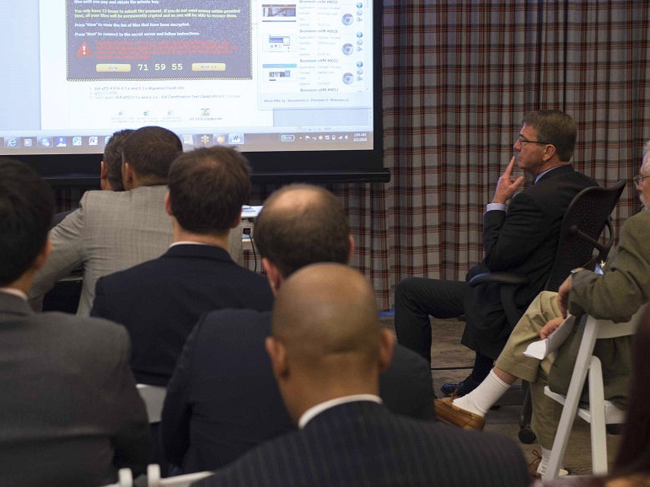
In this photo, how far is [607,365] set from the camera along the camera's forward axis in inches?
106

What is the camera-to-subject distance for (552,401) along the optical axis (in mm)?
2911

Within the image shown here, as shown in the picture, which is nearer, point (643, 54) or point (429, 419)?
point (429, 419)

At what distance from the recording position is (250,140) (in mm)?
4913

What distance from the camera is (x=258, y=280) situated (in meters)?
1.95

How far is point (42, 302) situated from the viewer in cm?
338

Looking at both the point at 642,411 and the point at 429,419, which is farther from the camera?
the point at 429,419

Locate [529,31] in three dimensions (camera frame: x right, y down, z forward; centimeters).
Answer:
(115, -119, 542)

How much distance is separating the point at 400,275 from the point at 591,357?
2906 mm

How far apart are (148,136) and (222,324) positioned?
1.29m

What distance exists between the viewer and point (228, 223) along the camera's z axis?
2.05 meters

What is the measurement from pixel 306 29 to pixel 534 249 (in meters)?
2.00

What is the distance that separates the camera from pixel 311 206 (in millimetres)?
1770

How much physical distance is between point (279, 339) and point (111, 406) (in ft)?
1.22

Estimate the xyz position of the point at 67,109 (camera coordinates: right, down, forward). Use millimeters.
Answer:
(-1284, -667, 4689)

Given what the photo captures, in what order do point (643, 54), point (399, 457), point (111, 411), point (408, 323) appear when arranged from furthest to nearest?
1. point (643, 54)
2. point (408, 323)
3. point (111, 411)
4. point (399, 457)

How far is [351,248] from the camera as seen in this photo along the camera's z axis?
1798 mm

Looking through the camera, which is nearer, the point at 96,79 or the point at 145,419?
the point at 145,419

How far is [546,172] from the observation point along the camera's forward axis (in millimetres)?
3570

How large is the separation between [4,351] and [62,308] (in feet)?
7.02

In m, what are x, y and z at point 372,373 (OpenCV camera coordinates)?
(0.06, 0.16, 1.16)

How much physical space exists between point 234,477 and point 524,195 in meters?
2.49

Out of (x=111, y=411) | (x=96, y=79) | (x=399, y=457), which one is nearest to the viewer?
(x=399, y=457)
